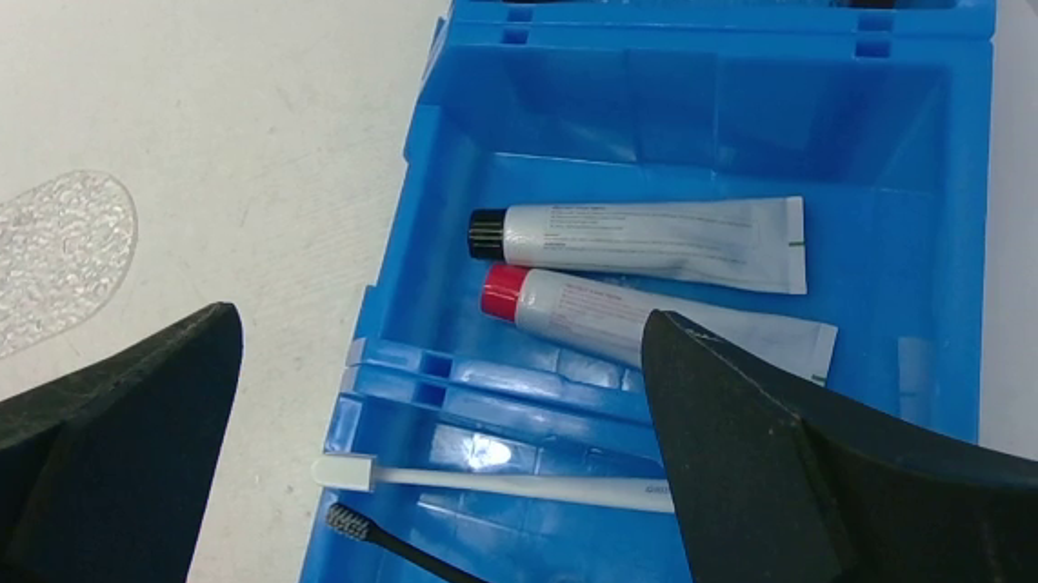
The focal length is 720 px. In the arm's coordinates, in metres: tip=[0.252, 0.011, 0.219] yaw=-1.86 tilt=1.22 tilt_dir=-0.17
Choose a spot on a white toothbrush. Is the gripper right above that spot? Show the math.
White toothbrush: at (337, 471)
Going straight down, the gripper lands at: (546, 389)
Gap right in the picture ≈ -0.098 m
Gap up in the picture ≈ -0.027 m
Picture right, in the arm's axes = (cos(yaw), sin(yaw)) = (cos(-1.86), sin(-1.86)) = (-0.285, -0.958)
Picture up, in the arm's axes = (-sin(yaw), cos(yaw)) = (0.958, -0.285)
Move = gap right × picture right + gap up × picture up = -0.098 × (-0.285, -0.958) + (-0.027) × (0.958, -0.285) = (0.002, 0.102) m
Target = tip + move = (0.252, 0.011) + (0.002, 0.102) = (0.254, 0.113) m
Length of the move = √(0.002² + 0.102²) = 0.102 m
Lined up (within 0.02 m)? 0.102 ≥ 0.02, so no
